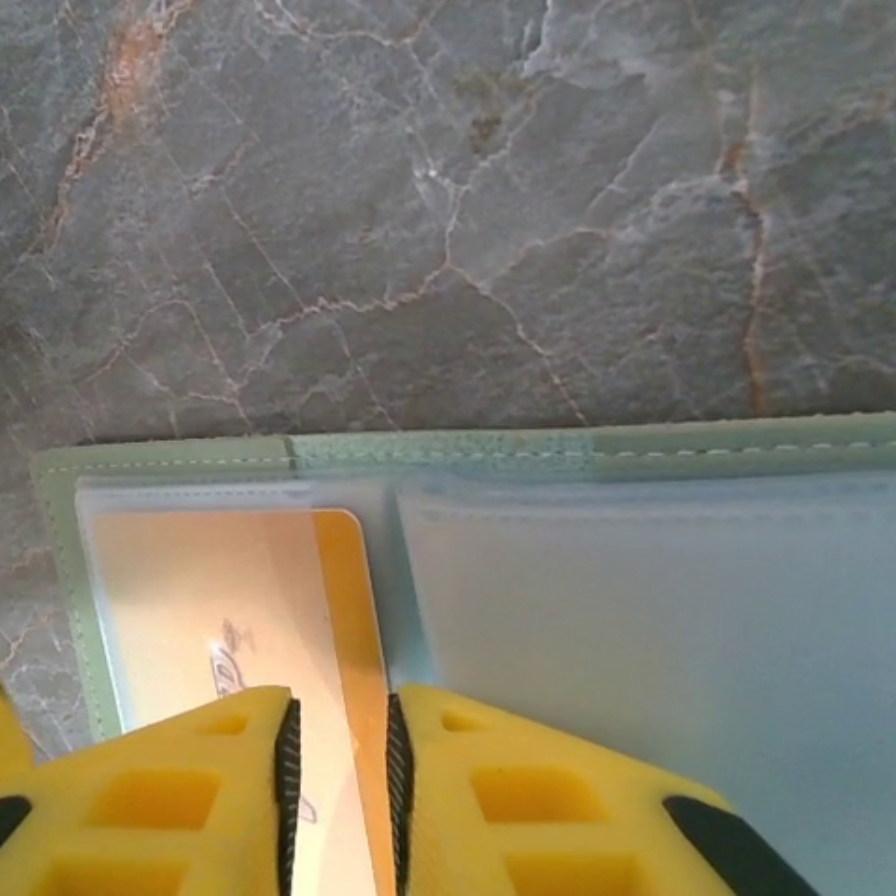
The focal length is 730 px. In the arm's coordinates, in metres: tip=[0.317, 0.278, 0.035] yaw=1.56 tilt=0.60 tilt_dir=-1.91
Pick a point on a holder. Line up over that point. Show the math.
Holder: at (187, 458)
Spot straight below the gripper: (382, 680)
Offset right in the image: about -0.041 m
Offset up in the image: about 0.024 m
Image right, in the arm's axes = (cos(yaw), sin(yaw)) = (cos(1.56), sin(1.56)) = (0.011, 1.000)
Image up, in the arm's axes = (-sin(yaw), cos(yaw)) = (-1.000, 0.011)
Move = offset right * image right + offset up * image up = -0.041 * (0.011, 1.000) + 0.024 * (-1.000, 0.011) = (-0.024, -0.041) m
Goal = tip + move = (0.317, 0.278) + (-0.024, -0.041) = (0.293, 0.237) m
Distance to move = sqrt((-0.024)^2 + (-0.041)^2) = 0.048 m
Lined up already (within 0.02 m)? 0.048 >= 0.02, so no
